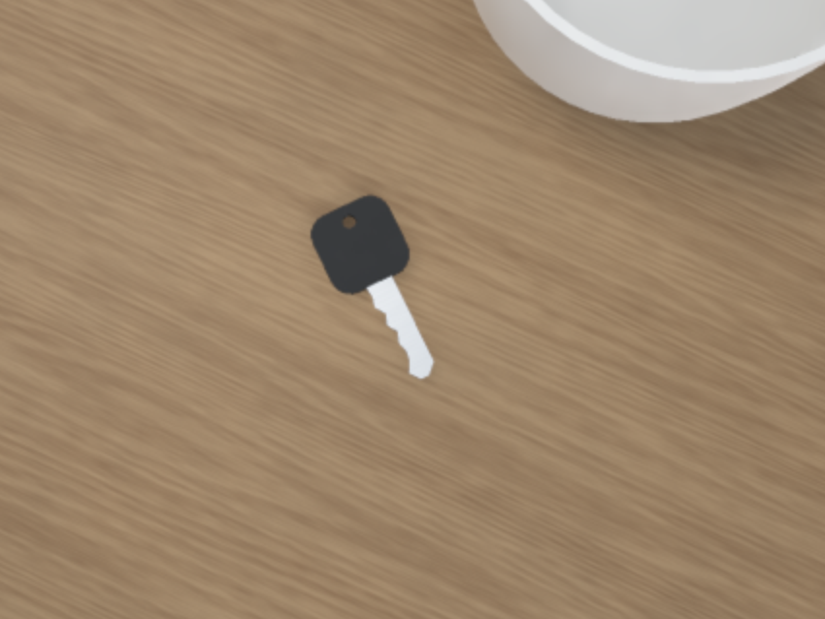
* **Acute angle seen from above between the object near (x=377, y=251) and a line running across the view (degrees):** 64
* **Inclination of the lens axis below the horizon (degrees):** 82
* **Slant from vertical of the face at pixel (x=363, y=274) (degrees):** 89
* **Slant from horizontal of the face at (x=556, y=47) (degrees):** 87
